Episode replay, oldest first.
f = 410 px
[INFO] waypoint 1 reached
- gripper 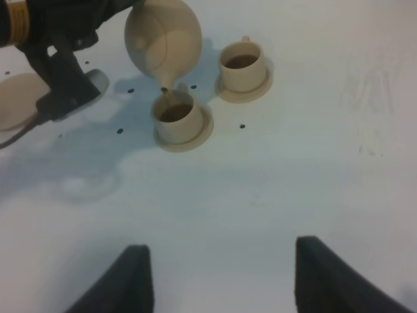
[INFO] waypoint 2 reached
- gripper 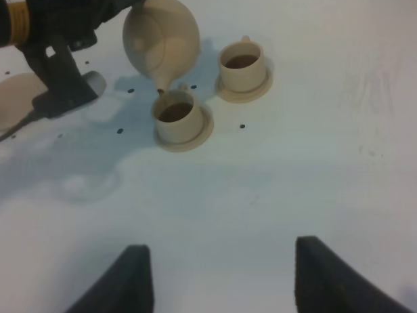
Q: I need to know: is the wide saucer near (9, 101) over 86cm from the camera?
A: no
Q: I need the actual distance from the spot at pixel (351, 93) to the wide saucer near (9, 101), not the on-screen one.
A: 44.3cm
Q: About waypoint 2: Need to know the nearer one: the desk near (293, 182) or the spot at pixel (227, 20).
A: the desk near (293, 182)
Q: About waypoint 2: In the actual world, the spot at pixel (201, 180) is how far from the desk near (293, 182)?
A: 9.5cm
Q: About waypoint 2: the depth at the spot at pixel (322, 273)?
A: 9.3cm
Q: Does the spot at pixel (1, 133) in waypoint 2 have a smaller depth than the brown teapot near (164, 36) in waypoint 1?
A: no
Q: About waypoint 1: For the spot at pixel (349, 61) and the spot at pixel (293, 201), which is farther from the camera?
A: the spot at pixel (349, 61)
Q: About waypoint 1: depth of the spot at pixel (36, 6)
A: 32.2cm
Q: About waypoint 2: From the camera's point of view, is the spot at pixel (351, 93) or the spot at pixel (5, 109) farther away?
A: the spot at pixel (5, 109)
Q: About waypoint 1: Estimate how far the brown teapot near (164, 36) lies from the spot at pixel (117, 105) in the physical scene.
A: 16.2cm
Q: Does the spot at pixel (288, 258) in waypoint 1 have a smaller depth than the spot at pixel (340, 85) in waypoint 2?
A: yes
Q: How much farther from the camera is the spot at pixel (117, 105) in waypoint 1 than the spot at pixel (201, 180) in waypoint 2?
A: 10.5cm
